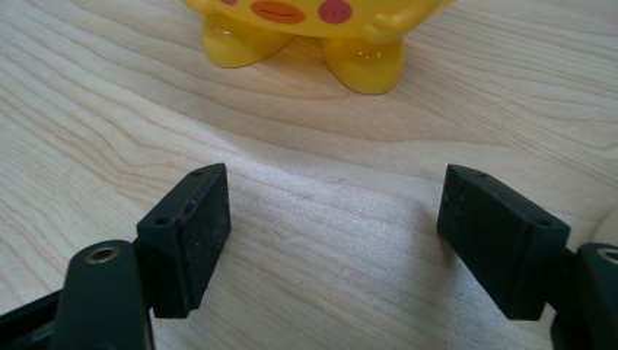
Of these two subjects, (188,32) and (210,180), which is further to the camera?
(188,32)

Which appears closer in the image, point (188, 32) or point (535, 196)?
point (535, 196)

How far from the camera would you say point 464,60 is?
0.141 metres

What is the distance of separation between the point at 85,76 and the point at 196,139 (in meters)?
0.064

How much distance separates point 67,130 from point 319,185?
0.101 m

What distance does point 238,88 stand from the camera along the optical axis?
133 mm

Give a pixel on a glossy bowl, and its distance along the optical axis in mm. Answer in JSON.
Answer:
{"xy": [306, 29], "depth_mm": 103}

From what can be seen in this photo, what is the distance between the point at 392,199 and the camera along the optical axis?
10.9 cm

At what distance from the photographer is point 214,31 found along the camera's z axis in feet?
0.426

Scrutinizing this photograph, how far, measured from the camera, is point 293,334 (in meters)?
0.090

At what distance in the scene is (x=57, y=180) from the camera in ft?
0.371

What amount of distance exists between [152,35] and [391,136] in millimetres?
121

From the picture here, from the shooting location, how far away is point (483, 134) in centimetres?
12.2

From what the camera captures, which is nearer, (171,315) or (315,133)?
(171,315)

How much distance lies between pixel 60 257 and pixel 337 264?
0.088 metres

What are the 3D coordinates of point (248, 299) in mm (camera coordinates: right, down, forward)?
(-18, 37, 94)

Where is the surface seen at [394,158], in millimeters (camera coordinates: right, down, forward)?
(32, -6, 117)

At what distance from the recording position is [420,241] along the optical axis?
0.102 m
